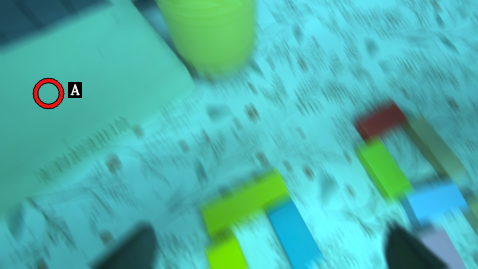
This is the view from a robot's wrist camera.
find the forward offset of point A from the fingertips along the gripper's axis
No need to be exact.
Looks like 19cm.

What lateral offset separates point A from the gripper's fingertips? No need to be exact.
Looks like 26cm left.

